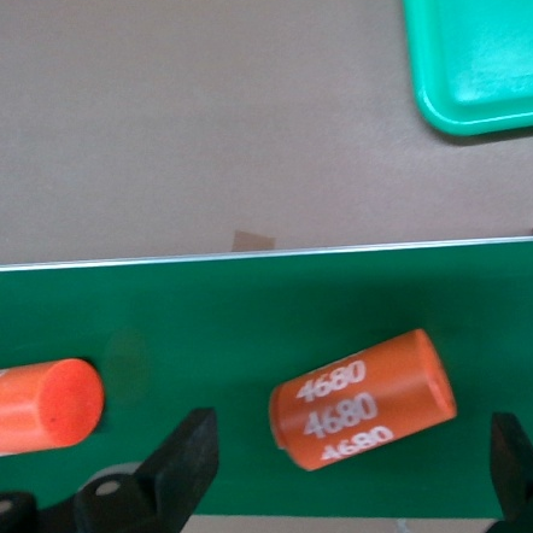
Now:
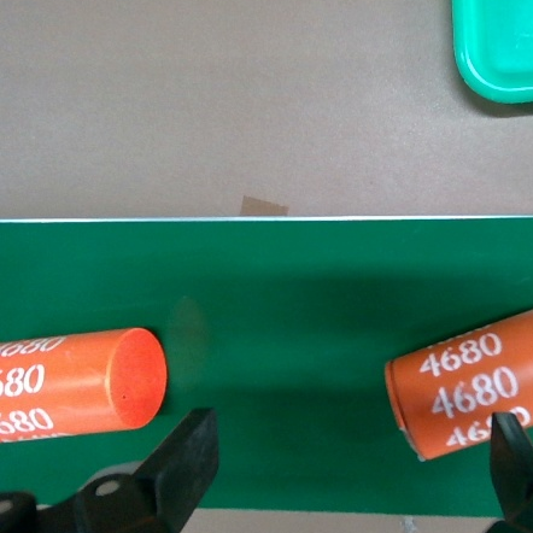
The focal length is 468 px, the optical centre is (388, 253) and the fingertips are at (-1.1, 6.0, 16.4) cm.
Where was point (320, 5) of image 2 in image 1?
[293, 55]
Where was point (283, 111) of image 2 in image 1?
[266, 152]
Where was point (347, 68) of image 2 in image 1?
[321, 109]
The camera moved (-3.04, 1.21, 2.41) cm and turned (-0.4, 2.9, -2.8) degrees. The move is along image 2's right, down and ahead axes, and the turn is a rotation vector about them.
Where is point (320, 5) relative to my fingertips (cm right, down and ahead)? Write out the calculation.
Same point in image 1: (293, 55)
Lens distortion: small
With the camera's turn undone = (293, 55) rotated by (0.4, -2.9, 2.8) degrees = (278, 44)
Shift in x = 278 - 320 = -42 px
Pixels from centre = 278 - 388 = -110 px
Depth = (focal length × move right - pixels from centre × move ahead) / shift = (468 × (-3.04) - (-110) × 2.41) / (-42) = (-1422.72 - (-265.1)) / (-42) = -1157.62 / (-42) = 27.6 cm
Right of the camera ≈ -4.1 cm
Down from the camera ≈ -14.8 cm
From the fingertips = (right, down, depth) - fingertips = (-4.1, -14.8, 27.6) - (-1.1, 6.0, 16.4) = (-3.0, -20.8, 11.2) cm
Is that point where the fingertips would close? no
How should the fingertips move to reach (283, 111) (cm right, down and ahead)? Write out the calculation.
Same point in image 1: (266, 152)
Lens distortion: small
With the camera's turn undone = (266, 152) rotated by (0.4, -2.9, 2.8) degrees = (245, 141)
Shift in x = 245 - 283 = -38 px
Pixels from centre = 245 - 388 = -143 px
Depth = (focal length × move right - pixels from centre × move ahead) / shift = (468 × (-3.04) - (-143) × 2.41) / (-38) = (-1422.72 - (-344.63)) / (-38) = -1078.09 / (-38) = 28.4 cm
Right of the camera = (x - centre x) × depth / focal length = (283 - 388) × 28.4 / 468 = -6.4 cm
Down from the camera = (y - centre y) × depth / focal length = (111 - 253) × 28.4 / 468 = -8.6 cm
From the fingertips = (right, down, depth) - fingertips = (-6.4, -8.6, 28.4) - (-1.1, 6.0, 16.4) = (-5.3, -14.6, 12.0) cm
Is that point where the fingertips would close? no
